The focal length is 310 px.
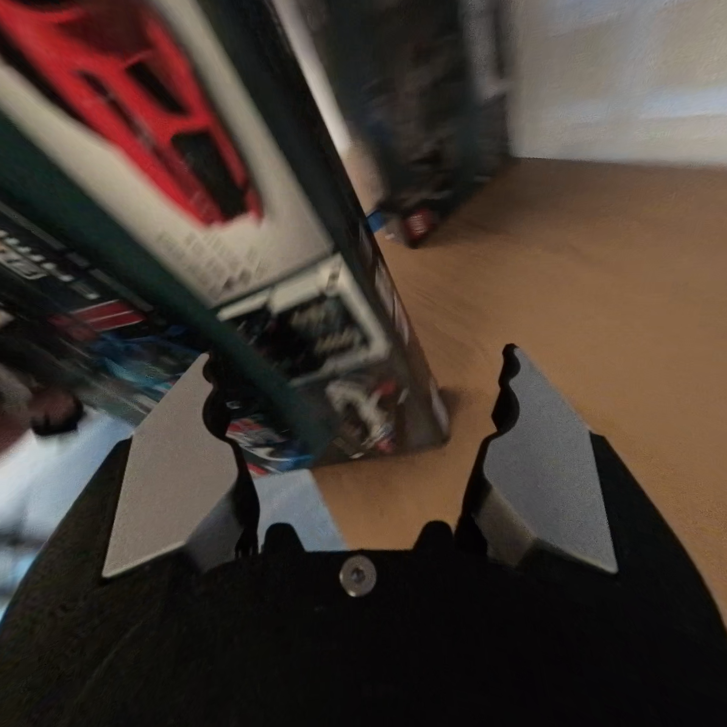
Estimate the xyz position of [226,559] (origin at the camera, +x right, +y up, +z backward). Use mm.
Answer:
(-31, -44, -69)

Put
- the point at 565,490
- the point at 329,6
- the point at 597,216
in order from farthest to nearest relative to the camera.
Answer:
the point at 597,216, the point at 329,6, the point at 565,490

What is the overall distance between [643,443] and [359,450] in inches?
9.14

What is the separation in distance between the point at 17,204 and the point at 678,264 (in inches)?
19.60

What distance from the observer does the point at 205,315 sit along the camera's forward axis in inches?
6.74

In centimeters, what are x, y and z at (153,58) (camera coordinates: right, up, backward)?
(-6.6, 9.5, -9.5)

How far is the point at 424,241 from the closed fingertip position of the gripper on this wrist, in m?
0.438

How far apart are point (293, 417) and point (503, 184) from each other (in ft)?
1.772

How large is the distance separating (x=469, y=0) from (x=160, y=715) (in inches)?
25.28

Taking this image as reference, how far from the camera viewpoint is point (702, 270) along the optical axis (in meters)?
0.295

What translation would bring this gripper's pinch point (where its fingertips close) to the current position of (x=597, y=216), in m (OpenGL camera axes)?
(0.304, 0.176, -0.241)

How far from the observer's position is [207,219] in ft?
0.432

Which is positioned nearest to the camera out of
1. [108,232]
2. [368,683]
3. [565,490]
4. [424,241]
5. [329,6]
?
[368,683]

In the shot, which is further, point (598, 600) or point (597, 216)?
point (597, 216)

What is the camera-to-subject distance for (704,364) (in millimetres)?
249

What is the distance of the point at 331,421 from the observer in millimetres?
259

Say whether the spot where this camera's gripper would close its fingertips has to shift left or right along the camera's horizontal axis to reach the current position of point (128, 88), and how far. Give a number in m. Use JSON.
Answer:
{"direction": "left", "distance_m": 0.075}

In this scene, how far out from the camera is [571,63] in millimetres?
419

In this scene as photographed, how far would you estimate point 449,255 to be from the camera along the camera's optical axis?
478mm

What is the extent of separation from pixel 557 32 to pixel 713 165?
264 mm

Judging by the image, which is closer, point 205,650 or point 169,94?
point 205,650

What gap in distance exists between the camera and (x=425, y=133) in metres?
0.444

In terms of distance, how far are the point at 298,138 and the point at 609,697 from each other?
15.9 centimetres

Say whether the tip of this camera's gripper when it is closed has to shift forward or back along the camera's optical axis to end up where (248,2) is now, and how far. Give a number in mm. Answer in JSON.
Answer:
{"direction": "back", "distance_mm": 55}

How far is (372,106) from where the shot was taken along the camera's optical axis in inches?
15.33

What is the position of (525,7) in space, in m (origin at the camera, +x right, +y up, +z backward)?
(0.221, 0.485, -0.416)

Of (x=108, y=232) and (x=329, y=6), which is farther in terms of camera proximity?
(x=329, y=6)
